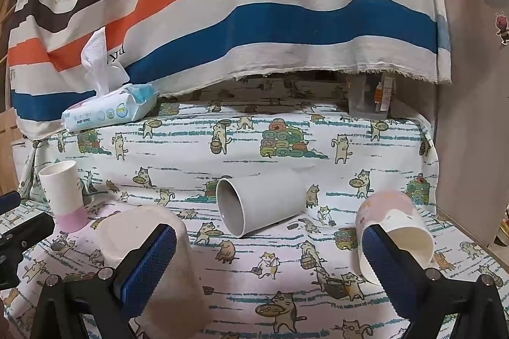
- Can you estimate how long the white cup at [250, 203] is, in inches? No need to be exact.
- 5 inches.
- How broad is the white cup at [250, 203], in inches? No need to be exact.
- 3 inches.
